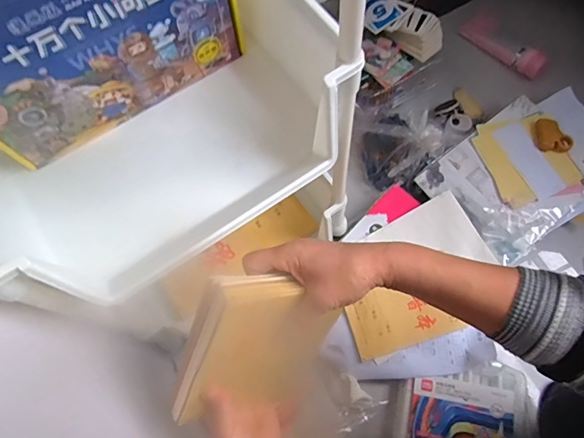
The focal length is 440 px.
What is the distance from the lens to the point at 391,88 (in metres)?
0.75

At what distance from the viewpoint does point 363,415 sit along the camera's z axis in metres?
0.64

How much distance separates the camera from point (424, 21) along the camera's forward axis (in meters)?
0.76

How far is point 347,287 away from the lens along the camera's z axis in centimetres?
36.5

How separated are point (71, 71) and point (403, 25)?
22.54 inches

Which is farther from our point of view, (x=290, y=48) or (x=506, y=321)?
(x=290, y=48)

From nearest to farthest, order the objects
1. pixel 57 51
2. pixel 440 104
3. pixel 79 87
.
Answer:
pixel 57 51, pixel 79 87, pixel 440 104

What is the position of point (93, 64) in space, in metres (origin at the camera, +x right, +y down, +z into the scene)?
(-0.174, -0.136, 0.411)

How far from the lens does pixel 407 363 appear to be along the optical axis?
2.125ft

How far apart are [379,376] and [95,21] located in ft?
1.86

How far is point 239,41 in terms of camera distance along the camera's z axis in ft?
1.62

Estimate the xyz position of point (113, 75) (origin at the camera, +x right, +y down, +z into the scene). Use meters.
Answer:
(-0.166, -0.135, 0.433)

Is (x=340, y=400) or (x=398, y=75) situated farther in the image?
(x=398, y=75)

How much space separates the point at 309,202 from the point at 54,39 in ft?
1.48

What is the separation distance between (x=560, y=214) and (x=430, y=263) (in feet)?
1.61

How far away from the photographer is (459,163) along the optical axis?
0.75 m

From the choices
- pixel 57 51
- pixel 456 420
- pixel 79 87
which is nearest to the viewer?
pixel 57 51

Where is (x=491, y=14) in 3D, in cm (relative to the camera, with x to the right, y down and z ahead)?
(40.5, -41.1, 87.0)

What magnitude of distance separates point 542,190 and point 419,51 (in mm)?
322

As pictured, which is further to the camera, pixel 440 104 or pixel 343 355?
pixel 440 104

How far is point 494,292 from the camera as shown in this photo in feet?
1.14

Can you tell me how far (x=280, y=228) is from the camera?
0.73 meters

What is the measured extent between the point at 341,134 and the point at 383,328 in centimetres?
34.2
